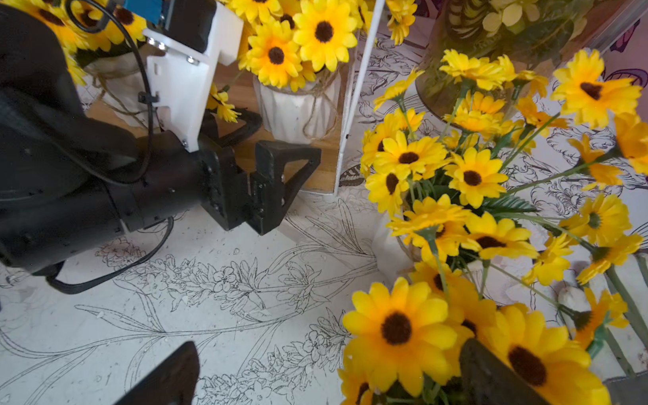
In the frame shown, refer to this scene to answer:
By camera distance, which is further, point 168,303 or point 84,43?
point 168,303

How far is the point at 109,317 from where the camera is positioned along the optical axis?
23.5cm

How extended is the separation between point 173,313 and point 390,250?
19.9 cm

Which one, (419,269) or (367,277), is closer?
(419,269)

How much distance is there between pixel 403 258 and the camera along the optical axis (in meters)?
0.21

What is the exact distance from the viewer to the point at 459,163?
0.17 m

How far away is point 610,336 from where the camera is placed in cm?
24.5

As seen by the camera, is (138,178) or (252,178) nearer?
(138,178)

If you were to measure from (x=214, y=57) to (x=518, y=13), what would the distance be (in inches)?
10.20

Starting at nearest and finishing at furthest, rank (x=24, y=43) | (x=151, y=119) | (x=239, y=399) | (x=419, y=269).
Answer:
1. (x=24, y=43)
2. (x=419, y=269)
3. (x=151, y=119)
4. (x=239, y=399)

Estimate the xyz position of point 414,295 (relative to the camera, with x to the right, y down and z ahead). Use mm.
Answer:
(35, 33, 101)

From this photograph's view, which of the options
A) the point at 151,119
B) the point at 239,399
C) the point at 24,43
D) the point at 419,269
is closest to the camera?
the point at 24,43

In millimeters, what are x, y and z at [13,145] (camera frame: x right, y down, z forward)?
(-125, -21, 110)

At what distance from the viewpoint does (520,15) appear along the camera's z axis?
0.763 feet

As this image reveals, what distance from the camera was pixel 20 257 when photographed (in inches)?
5.52

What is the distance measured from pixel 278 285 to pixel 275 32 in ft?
0.65

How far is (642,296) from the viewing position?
260mm

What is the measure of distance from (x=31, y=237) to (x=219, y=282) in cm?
13.5

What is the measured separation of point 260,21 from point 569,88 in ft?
0.61

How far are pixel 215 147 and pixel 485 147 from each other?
0.615 ft

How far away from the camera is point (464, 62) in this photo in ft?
0.55

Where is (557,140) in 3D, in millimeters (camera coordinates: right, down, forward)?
(318, -79, 355)

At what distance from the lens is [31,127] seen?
0.11 metres
